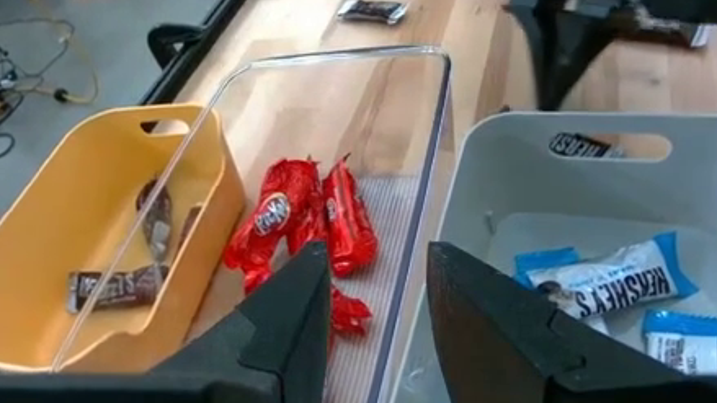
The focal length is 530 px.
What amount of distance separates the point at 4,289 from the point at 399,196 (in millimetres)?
280

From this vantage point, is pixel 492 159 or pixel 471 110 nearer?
pixel 492 159

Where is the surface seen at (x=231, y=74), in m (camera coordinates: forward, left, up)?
(0.545, 0.135, 0.134)

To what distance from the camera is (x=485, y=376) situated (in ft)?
0.26

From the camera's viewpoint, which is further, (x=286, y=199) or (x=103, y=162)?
(x=103, y=162)

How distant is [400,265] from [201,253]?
13.2cm

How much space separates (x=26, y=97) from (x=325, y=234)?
2914mm

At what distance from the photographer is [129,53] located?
2.61 meters

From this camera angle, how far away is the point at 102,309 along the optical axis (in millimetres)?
380

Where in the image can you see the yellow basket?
(25, 265)

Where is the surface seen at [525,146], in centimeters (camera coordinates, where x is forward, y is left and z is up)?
(29.6, -9.2, 3.1)

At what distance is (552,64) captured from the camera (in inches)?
14.05

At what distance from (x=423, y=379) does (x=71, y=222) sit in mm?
304

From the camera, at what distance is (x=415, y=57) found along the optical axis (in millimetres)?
476

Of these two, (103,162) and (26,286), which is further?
(103,162)

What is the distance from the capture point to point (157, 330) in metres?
0.31

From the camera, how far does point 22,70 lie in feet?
9.30

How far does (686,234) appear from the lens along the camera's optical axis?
0.977 ft
